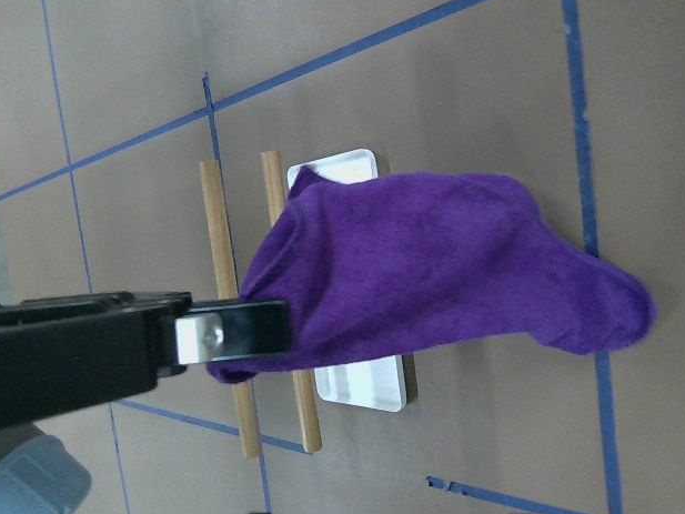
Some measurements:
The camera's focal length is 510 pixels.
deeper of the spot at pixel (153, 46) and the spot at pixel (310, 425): spot at pixel (153, 46)
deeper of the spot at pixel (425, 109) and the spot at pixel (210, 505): spot at pixel (210, 505)
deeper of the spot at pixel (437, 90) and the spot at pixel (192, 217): spot at pixel (192, 217)
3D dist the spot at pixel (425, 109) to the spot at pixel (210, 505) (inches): 25.0
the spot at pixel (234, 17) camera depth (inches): 21.8
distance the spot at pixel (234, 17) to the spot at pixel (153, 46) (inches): 6.6
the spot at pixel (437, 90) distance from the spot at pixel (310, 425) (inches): 11.5
